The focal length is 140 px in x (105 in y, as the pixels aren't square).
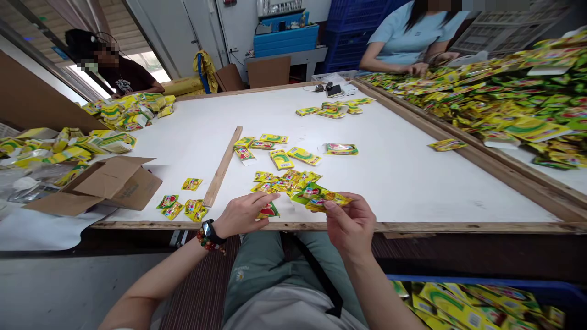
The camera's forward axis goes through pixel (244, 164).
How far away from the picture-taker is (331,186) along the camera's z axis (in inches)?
16.98

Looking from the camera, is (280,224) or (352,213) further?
(280,224)

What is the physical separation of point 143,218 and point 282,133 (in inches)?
25.96

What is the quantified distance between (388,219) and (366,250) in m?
0.24

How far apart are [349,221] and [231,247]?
1.160 feet

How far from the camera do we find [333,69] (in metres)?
2.03

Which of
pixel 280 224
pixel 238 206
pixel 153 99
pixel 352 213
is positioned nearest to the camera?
pixel 352 213

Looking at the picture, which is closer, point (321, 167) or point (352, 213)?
point (352, 213)

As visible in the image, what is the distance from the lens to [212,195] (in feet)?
1.43

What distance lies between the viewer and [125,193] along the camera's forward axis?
402mm

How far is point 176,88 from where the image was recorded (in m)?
1.91

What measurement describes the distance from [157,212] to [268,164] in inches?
16.31

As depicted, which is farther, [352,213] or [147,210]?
[147,210]

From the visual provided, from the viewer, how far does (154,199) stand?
19.37 inches

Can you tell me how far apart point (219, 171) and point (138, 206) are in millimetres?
286

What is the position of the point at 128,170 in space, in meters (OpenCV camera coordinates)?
(-0.333, 0.022, 0.410)

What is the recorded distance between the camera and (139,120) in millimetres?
843

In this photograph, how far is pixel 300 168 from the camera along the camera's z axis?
0.48 m

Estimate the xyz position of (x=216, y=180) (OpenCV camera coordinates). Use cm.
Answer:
(-9.3, 6.8, 47.6)

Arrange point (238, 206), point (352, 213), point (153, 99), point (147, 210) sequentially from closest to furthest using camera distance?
1. point (352, 213)
2. point (238, 206)
3. point (147, 210)
4. point (153, 99)

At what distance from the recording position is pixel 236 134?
0.66 meters

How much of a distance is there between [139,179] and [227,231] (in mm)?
346

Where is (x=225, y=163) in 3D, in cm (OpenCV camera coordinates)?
(-6.9, -0.7, 52.4)
